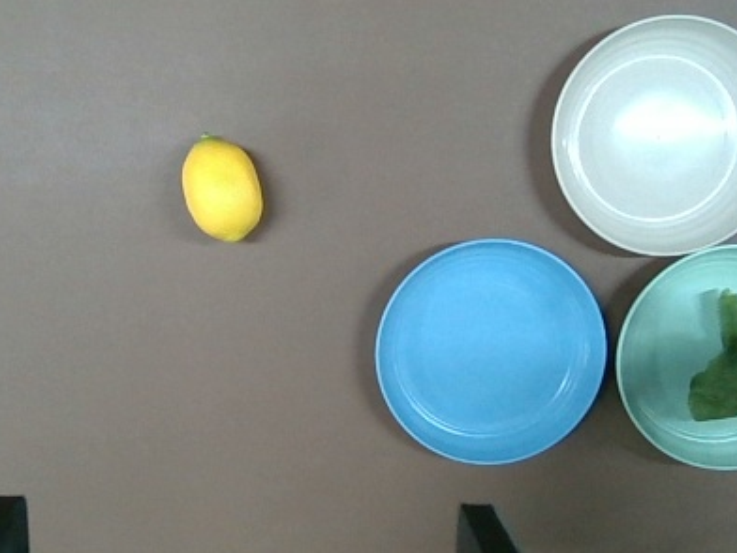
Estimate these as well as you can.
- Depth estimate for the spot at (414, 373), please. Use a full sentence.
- The z-distance from the camera to the spot at (414, 373) is 65.7 cm.
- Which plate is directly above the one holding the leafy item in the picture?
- The white plate
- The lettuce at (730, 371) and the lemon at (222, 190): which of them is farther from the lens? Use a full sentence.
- Seen from the camera, of the lettuce at (730, 371) and the lemon at (222, 190) the further one is the lettuce.
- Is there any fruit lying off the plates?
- Yes, there is.
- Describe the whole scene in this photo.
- A yellow lemon lies on a plain grey-brown surface, with three round plates to its right. The white and blue plates are empty, while the green one, partly cut off by the edge of the photo, holds something leafy and green. Dark gripper tips show along the bottom edge.
